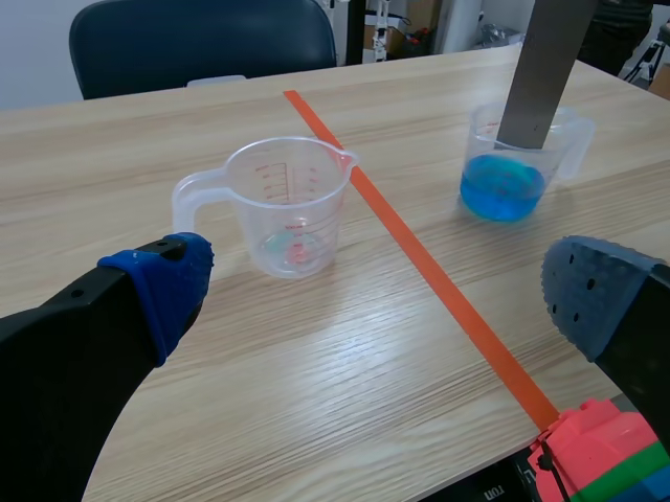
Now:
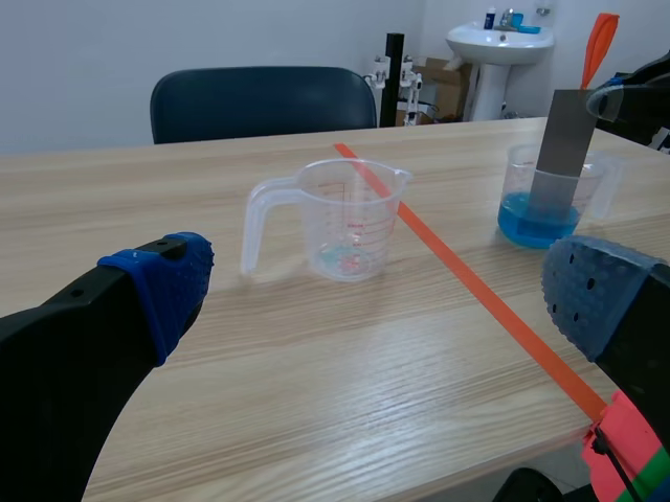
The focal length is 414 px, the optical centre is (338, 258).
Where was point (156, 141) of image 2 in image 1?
[84, 95]
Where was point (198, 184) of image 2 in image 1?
[129, 155]
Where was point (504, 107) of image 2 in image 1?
[481, 17]
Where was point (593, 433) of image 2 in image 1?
[539, 444]
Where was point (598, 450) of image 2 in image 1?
[543, 466]
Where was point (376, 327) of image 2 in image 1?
[323, 333]
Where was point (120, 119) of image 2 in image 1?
[43, 57]
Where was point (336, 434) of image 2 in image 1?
[277, 469]
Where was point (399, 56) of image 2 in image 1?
out of view
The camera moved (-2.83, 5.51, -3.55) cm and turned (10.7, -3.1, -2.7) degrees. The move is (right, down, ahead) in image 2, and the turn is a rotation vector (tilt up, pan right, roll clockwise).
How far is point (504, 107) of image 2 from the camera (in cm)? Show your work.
Match in image 1: (481, 17)
Lens distortion: small
Without the rotation = (481, 17) rotated by (-10.7, 3.1, 2.7) degrees = (502, 115)
Shift in y = 115 - 107 = 8 px, too small to triangulate
Estimated depth ≈ 268.8 cm
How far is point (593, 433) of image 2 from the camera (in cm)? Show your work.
Match in image 1: (539, 444)
Lens distortion: small
Without the rotation = (539, 444) rotated by (-10.7, 3.1, 2.7) degrees = (581, 566)
Shift in y = 566 - 433 = 133 px
Pixels from centre = 566 - 258 = 308 px
Depth = (focal length * move down - pixels from centre * move ahead) / shift = (414 * 5.51 - 308 * (-3.55)) / 133 = (2281.14 - (-1093.4)) / 133 = 3374.54 / 133 = 25.4 cm
